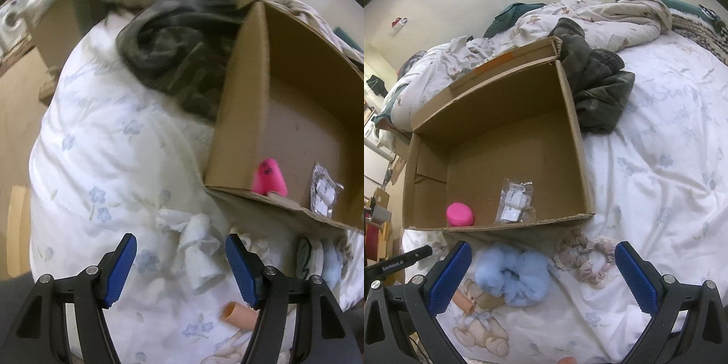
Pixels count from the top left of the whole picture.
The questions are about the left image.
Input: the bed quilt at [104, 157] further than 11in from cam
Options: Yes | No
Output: No
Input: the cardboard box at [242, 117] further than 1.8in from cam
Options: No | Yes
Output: Yes
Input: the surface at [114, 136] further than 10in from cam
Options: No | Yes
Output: No
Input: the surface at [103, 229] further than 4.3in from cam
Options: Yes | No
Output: Yes
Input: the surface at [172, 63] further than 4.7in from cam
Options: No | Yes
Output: Yes
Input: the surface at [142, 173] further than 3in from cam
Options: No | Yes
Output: Yes
